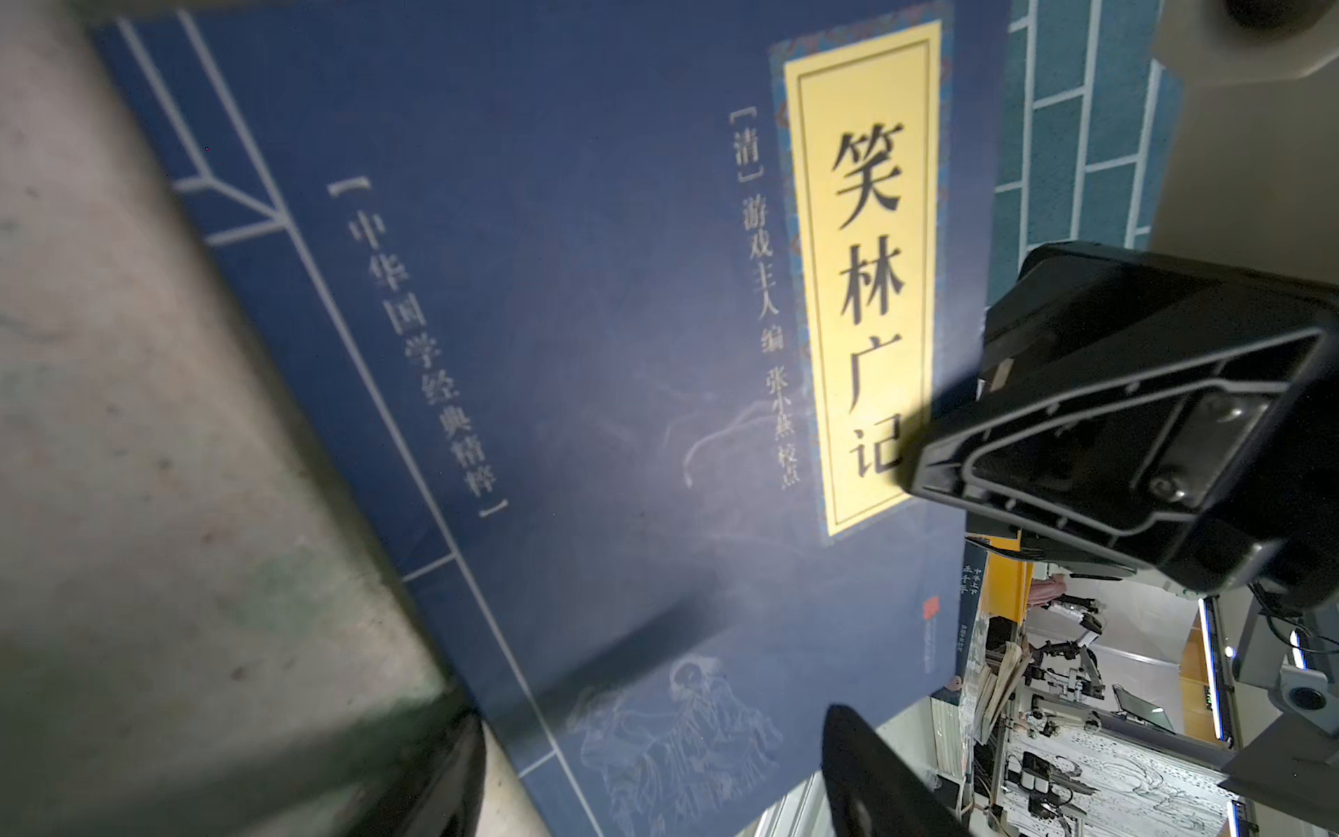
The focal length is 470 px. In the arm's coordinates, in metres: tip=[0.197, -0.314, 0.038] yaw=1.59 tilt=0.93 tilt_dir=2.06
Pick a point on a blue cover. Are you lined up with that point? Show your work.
Blue cover: at (481, 155)
Where the gripper would land if lowered straight down: (604, 706)
Offset right in the image ~ -0.032 m
Offset up in the image ~ 0.092 m
Image right, in the arm's axes = (cos(yaw), sin(yaw)) = (cos(1.59), sin(1.59)) = (-0.019, 1.000)
Image up, in the arm's axes = (-sin(yaw), cos(yaw)) = (-1.000, -0.019)
Move = offset right * image right + offset up * image up = -0.032 * (-0.019, 1.000) + 0.092 * (-1.000, -0.019) = (-0.091, -0.034) m
New position = tip + move = (0.197, -0.314) + (-0.091, -0.034) = (0.106, -0.348) m
Distance to move = sqrt((-0.091)**2 + (-0.034)**2) = 0.097 m
Lined up (within 0.02 m)? 0.097 >= 0.02, so no
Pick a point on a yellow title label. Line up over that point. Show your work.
Yellow title label: at (862, 91)
Where the gripper would land if lowered straight down: (604, 706)
Offset right in the image ~ 0.017 m
Offset up in the image ~ 0.109 m
Image right, in the arm's axes = (cos(yaw), sin(yaw)) = (cos(1.59), sin(1.59)) = (-0.019, 1.000)
Image up, in the arm's axes = (-sin(yaw), cos(yaw)) = (-1.000, -0.019)
Move = offset right * image right + offset up * image up = 0.017 * (-0.019, 1.000) + 0.109 * (-1.000, -0.019) = (-0.109, 0.015) m
New position = tip + move = (0.197, -0.314) + (-0.109, 0.015) = (0.088, -0.299) m
Distance to move = sqrt((-0.109)**2 + 0.015**2) = 0.110 m
Lined up already (within 0.02 m)? 0.110 >= 0.02, so no
